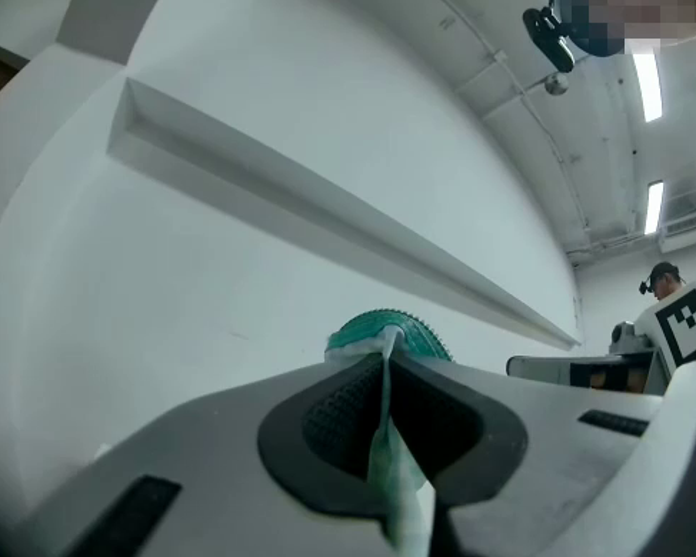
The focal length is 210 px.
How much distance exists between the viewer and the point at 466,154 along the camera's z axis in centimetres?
107.9

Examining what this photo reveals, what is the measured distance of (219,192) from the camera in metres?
0.565

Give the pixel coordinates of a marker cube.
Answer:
(686, 326)

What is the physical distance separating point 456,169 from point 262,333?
1.148 m

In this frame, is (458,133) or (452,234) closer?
(452,234)

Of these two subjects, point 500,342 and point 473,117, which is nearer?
point 500,342

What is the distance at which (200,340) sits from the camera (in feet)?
1.673

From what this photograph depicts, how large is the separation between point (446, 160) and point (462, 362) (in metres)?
1.041

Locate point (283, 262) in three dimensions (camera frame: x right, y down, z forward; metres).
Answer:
(-0.190, -0.046, 0.638)

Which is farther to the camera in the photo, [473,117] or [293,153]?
[473,117]

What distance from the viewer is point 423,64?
3.589 feet

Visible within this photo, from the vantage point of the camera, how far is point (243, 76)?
46.0cm

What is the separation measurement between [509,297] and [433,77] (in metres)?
1.698

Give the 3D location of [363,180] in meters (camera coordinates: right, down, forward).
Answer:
(0.043, -0.303, 0.626)

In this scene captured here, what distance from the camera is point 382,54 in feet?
2.739

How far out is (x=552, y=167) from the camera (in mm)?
1587

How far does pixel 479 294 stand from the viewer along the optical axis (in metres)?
1.139

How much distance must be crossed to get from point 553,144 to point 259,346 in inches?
112.00
